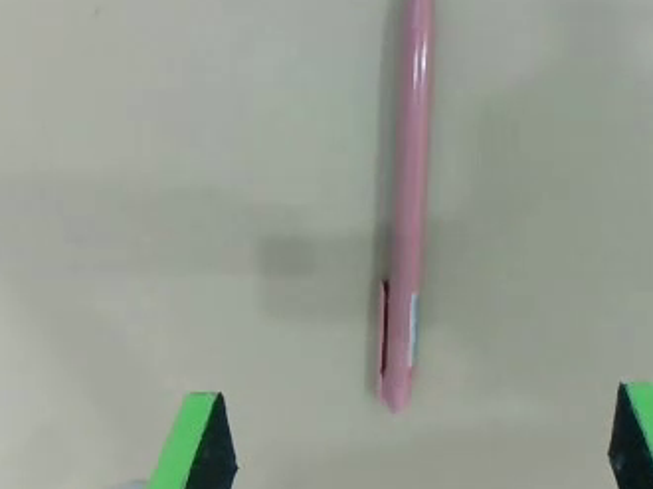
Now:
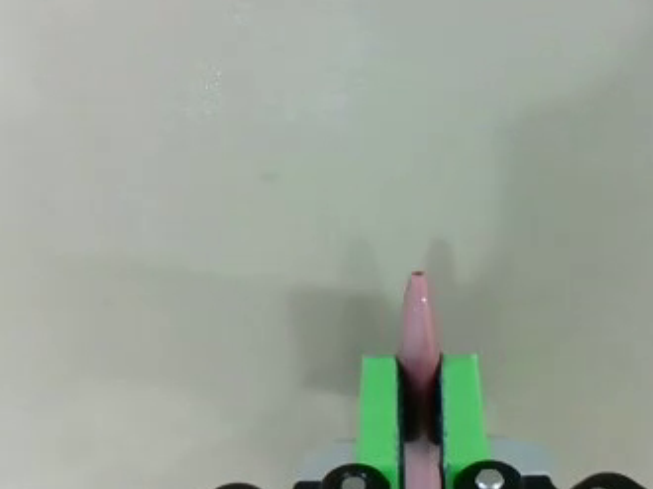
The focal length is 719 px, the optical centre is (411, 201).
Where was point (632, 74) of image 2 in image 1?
out of view
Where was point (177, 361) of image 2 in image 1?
[156, 67]
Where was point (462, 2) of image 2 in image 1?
out of view
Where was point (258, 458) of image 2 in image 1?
[217, 166]
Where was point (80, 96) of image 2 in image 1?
out of view
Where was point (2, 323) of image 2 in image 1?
out of view
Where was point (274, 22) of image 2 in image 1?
out of view
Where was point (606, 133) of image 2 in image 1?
out of view
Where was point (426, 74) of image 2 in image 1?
out of view
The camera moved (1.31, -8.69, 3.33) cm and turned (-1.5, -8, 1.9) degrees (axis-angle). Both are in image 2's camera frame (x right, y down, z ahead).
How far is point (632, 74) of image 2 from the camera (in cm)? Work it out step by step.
Same point in image 1: out of view, so can't triangulate
Depth ≈ 14.5 cm
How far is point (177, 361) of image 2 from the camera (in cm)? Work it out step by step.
Same point in image 1: (156, 67)
Lens distortion: too large to triangulate
Depth ≈ 18.2 cm
